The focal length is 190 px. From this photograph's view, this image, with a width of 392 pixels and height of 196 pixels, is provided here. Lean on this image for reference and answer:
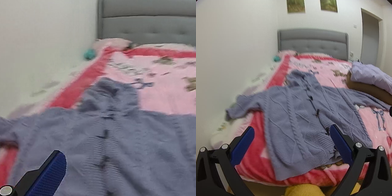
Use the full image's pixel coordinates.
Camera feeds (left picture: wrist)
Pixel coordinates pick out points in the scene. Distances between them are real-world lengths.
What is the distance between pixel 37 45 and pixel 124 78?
23.88 inches

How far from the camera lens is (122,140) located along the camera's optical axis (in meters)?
0.540

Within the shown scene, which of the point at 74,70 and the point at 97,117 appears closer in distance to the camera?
the point at 97,117

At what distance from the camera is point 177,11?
5.650ft

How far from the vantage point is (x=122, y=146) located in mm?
513

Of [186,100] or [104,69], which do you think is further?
[104,69]

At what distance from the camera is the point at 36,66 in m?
1.190

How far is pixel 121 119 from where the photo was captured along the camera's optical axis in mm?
648

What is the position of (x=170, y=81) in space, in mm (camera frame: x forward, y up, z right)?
(1000, 94, 398)

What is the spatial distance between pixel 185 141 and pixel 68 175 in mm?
334

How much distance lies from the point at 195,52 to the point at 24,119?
1442 mm

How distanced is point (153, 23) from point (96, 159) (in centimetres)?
175.3

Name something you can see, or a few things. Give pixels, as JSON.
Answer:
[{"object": "lilac cable-knit hooded cardigan", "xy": [140, 176]}]

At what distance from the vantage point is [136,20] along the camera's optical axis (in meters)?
1.901

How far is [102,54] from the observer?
1655 mm

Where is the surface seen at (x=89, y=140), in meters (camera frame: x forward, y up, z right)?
(0.549, -0.125, -0.029)

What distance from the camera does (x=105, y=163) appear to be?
457 millimetres

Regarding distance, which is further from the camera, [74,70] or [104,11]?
[104,11]
